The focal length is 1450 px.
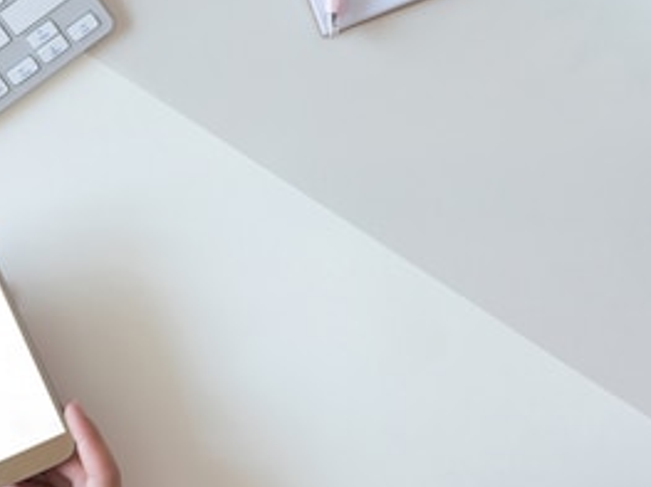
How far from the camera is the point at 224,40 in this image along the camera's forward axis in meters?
0.93

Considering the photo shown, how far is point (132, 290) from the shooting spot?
938 millimetres

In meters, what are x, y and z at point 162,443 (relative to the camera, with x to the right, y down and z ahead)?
(-0.10, 0.13, 0.94)

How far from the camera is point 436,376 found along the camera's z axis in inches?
37.1

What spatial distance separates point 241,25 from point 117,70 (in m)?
0.08

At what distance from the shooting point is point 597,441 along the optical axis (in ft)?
3.12

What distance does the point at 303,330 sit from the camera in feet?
3.08

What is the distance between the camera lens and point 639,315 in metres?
0.95

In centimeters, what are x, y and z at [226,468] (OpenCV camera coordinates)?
(-6, 14, 94)

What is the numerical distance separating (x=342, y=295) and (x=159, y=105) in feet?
0.56

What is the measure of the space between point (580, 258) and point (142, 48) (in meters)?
0.31

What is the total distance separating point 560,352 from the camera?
95cm

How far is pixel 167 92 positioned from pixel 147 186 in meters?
0.06

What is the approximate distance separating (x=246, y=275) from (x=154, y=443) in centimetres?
12

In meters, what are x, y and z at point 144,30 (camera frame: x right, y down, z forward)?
(-0.12, -0.14, 0.93)

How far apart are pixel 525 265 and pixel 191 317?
218 millimetres

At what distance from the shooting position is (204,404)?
36.9 inches

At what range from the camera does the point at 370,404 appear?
0.94 m
